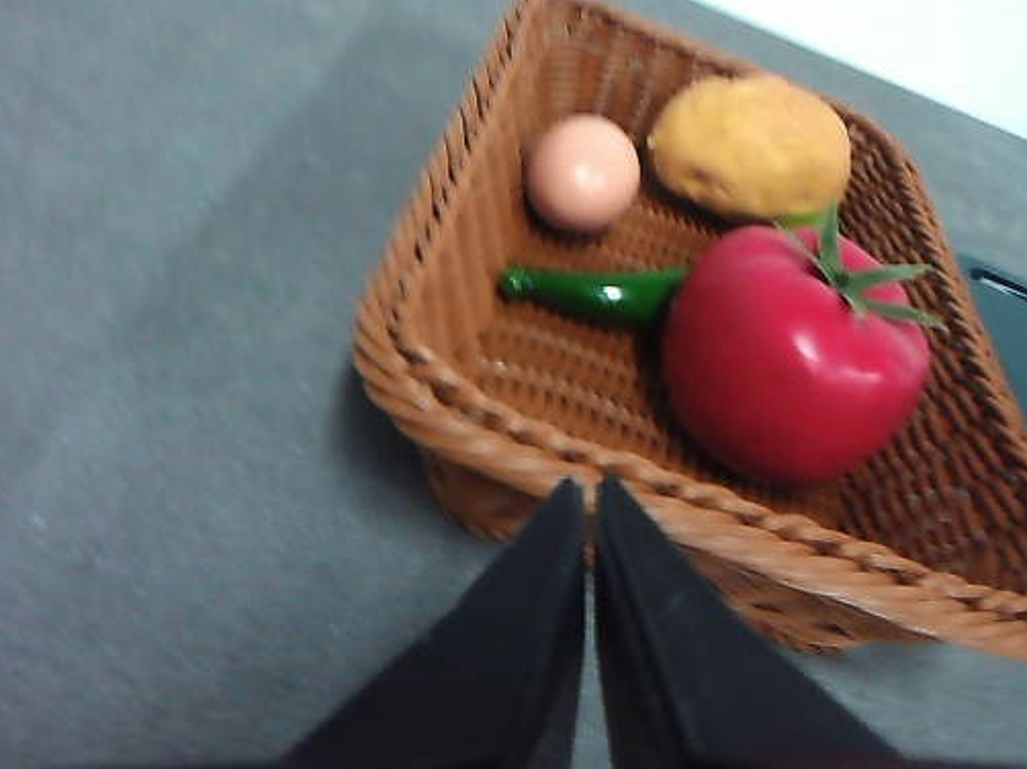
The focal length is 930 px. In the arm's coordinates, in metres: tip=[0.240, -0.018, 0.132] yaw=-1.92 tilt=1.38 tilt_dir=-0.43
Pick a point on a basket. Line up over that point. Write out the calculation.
Basket: pixel (534, 381)
Spot straight below the gripper: below the picture
Gap right in the picture ≈ 0.018 m
Gap up in the picture ≈ 0.144 m
Picture right, in the arm's axes = (cos(yaw), sin(yaw)) = (cos(-1.92), sin(-1.92)) = (-0.342, -0.940)
Picture up, in the arm's axes = (-sin(yaw), cos(yaw)) = (0.940, -0.342)
Move = gap right × picture right + gap up × picture up = 0.018 × (-0.342, -0.940) + 0.144 × (0.940, -0.342) = (0.129, -0.066) m
New position = tip + move = (0.240, -0.018) + (0.129, -0.066) = (0.369, -0.084) m
Length of the move = √(0.129² + (-0.066)²) = 0.145 m
Already lined up (within 0.02 m)? 0.145 ≥ 0.02, so no
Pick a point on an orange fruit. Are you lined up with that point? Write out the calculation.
Orange fruit: pixel (749, 144)
Spot straight below the gripper: below the picture
Gap right in the picture ≈ 0.083 m
Gap up in the picture ≈ 0.261 m
Picture right, in the arm's axes = (cos(yaw), sin(yaw)) = (cos(-1.92), sin(-1.92)) = (-0.342, -0.940)
Picture up, in the arm's axes = (-sin(yaw), cos(yaw)) = (0.940, -0.342)
Move = gap right × picture right + gap up × picture up = 0.083 × (-0.342, -0.940) + 0.261 × (0.940, -0.342) = (0.217, -0.167) m
New position = tip + move = (0.240, -0.018) + (0.217, -0.167) = (0.457, -0.185) m
Length of the move = √(0.217² + (-0.167)²) = 0.274 m
Lined up (within 0.02 m)? 0.274 ≥ 0.02, so no
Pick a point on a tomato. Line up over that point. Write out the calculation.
Tomato: pixel (792, 350)
Spot straight below the gripper: below the picture
Gap right in the picture ≈ 0.073 m
Gap up in the picture ≈ 0.116 m
Picture right, in the arm's axes = (cos(yaw), sin(yaw)) = (cos(-1.92), sin(-1.92)) = (-0.342, -0.940)
Picture up, in the arm's axes = (-sin(yaw), cos(yaw)) = (0.940, -0.342)
Move = gap right × picture right + gap up × picture up = 0.073 × (-0.342, -0.940) + 0.116 × (0.940, -0.342) = (0.084, -0.108) m
New position = tip + move = (0.240, -0.018) + (0.084, -0.108) = (0.324, -0.126) m
Length of the move = √(0.084² + (-0.108)²) = 0.137 m
Already lined up (within 0.02 m)? 0.137 ≥ 0.02, so no
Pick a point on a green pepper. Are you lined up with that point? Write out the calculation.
Green pepper: pixel (594, 291)
Spot straight below the gripper: below the picture
Gap right in the picture ≈ 0.031 m
Gap up in the picture ≈ 0.176 m
Picture right, in the arm's axes = (cos(yaw), sin(yaw)) = (cos(-1.92), sin(-1.92)) = (-0.342, -0.940)
Picture up, in the arm's axes = (-sin(yaw), cos(yaw)) = (0.940, -0.342)
Move = gap right × picture right + gap up × picture up = 0.031 × (-0.342, -0.940) + 0.176 × (0.940, -0.342) = (0.155, -0.089) m
New position = tip + move = (0.240, -0.018) + (0.155, -0.089) = (0.395, -0.107) m
Length of the move = √(0.155² + (-0.089)²) = 0.179 m
Lined up (within 0.02 m)? 0.179 ≥ 0.02, so no
